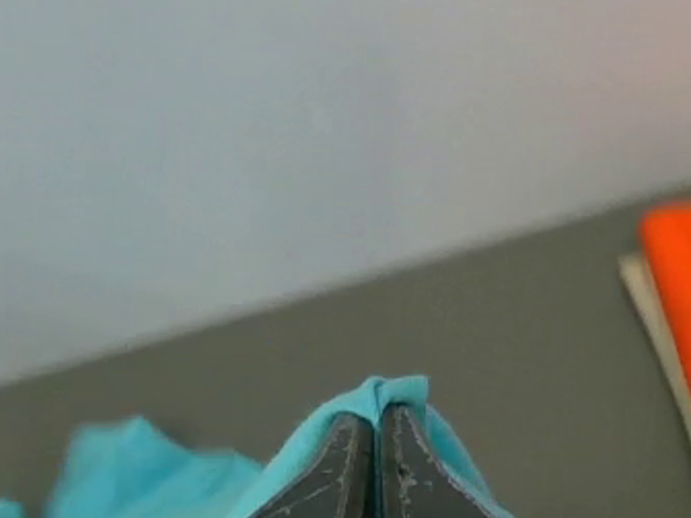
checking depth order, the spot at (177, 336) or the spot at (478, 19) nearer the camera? the spot at (478, 19)
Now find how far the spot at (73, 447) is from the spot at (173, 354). approx. 112 mm
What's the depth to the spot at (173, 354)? approx. 709 mm
